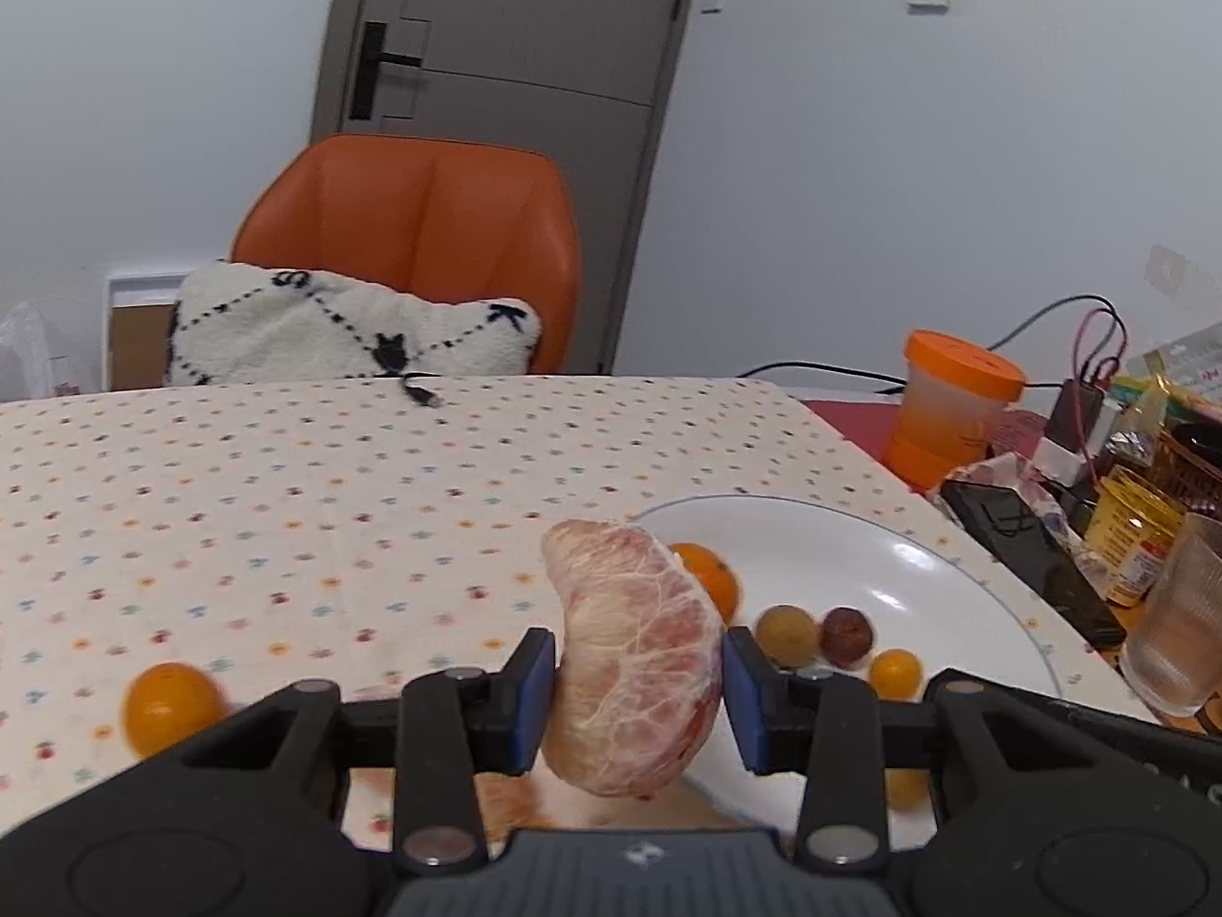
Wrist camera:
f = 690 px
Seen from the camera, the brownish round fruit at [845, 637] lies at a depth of 282 mm.
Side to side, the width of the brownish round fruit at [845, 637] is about 25 mm.
